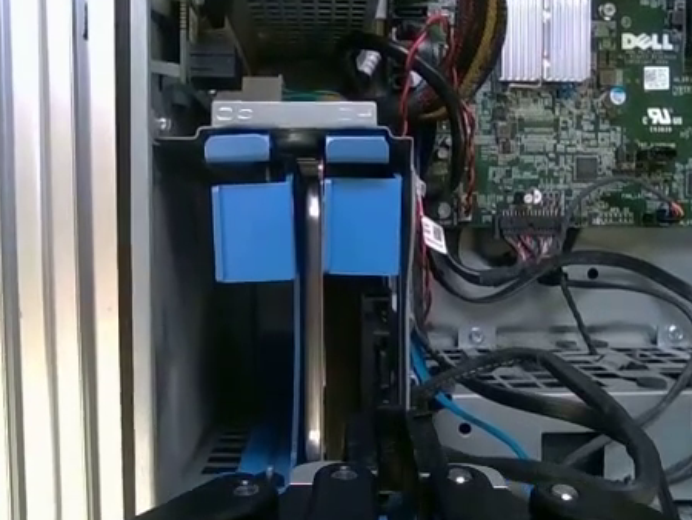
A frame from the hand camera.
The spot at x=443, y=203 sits 29.7 centimetres from the camera.
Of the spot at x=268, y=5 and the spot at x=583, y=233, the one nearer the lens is the spot at x=268, y=5.
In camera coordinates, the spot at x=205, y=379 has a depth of 23.2 centimetres.
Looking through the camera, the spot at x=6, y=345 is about 31.9 centimetres away.
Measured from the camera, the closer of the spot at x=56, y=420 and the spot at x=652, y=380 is the spot at x=652, y=380.
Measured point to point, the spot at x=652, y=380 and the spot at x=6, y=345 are 31.2 centimetres apart.
